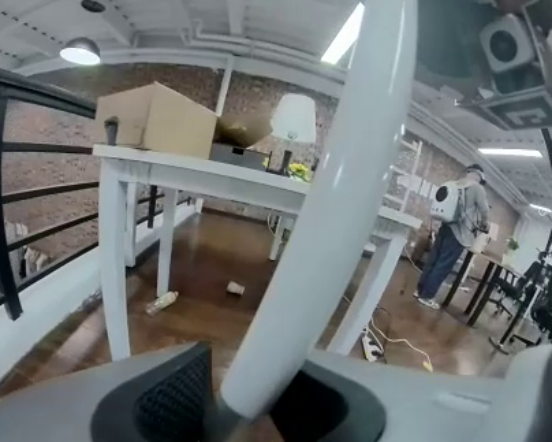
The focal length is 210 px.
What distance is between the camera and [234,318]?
3.532 ft

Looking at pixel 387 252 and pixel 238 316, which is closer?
pixel 387 252

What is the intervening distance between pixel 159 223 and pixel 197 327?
54.68 inches

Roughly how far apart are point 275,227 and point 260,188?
9.950ft

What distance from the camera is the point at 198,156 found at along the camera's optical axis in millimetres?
521

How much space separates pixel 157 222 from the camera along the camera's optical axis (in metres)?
1.913

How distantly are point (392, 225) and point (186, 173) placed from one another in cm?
53.3

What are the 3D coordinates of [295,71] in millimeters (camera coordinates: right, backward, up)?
(421, -3203, 2520)

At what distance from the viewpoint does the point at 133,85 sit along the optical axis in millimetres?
2788

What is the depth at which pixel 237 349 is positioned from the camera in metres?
0.856

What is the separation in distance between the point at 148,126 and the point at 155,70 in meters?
3.910

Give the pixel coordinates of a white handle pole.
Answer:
[339,174]

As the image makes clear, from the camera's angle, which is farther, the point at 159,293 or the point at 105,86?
the point at 105,86

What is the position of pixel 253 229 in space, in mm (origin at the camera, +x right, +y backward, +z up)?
(-343, -3179, -123)

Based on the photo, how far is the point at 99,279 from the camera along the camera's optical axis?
0.890m

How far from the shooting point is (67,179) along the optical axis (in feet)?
9.320

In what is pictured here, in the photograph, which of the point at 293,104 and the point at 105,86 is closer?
the point at 293,104

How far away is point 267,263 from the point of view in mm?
2005
